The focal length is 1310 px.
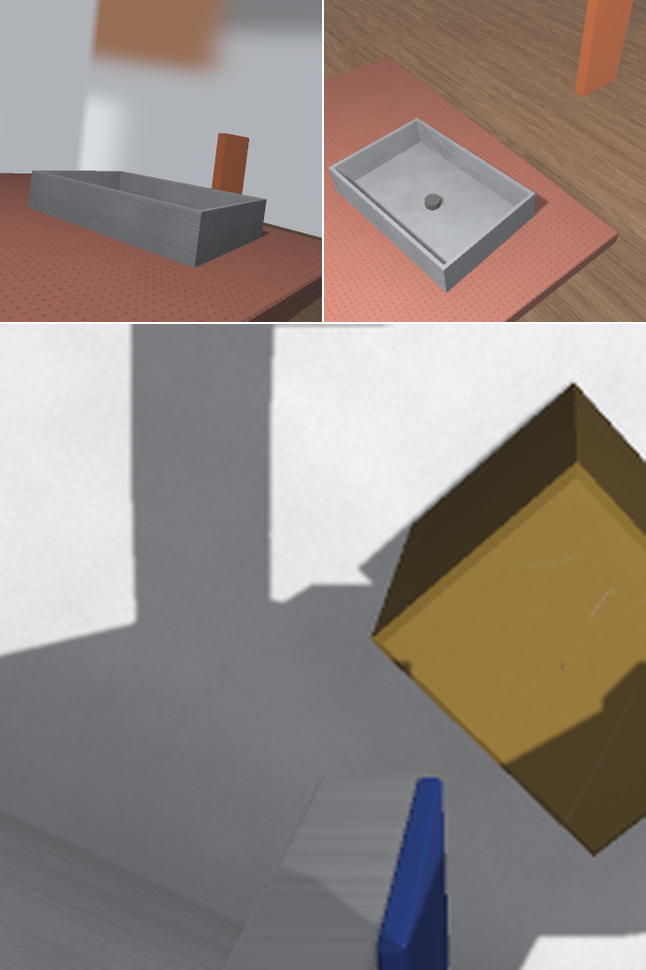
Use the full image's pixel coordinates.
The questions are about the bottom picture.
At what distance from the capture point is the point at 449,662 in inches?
6.38

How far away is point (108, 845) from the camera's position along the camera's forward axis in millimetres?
239

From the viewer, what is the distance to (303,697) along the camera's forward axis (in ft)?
0.73

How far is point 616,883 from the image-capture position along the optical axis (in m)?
0.23

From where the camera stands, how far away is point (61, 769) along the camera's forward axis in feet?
0.77

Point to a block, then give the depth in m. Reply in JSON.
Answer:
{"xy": [581, 624], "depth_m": 0.157}

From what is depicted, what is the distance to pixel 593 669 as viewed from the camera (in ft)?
0.52
